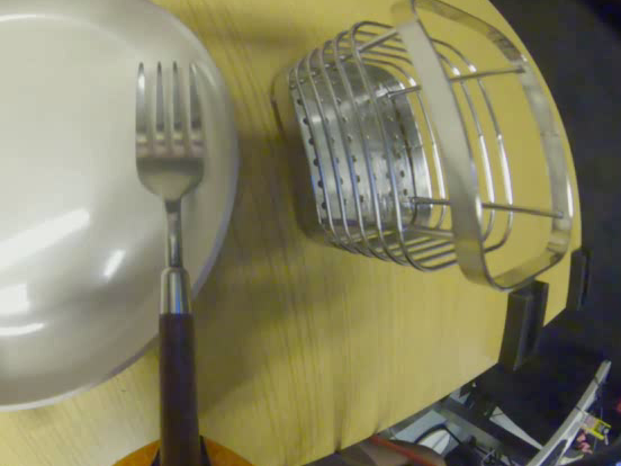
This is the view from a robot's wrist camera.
point-to-point distance the round wooden table at (315, 339)–the spot at (289, 341) - 15 mm
line length the spot at (492, 393) to the spot at (39, 458) - 1792 mm
the spot at (39, 458) vs the spot at (492, 393) nearer - The spot at (39, 458)
z offset the spot at (317, 229) from the spot at (195, 268) - 42 mm
the round wooden table at (315, 339) distance from lens - 188 mm
camera-to-spot at (468, 236) distance - 84 mm
sensor-to-spot at (289, 341) distance - 181 mm
the spot at (82, 328) depth from viewpoint - 118 mm
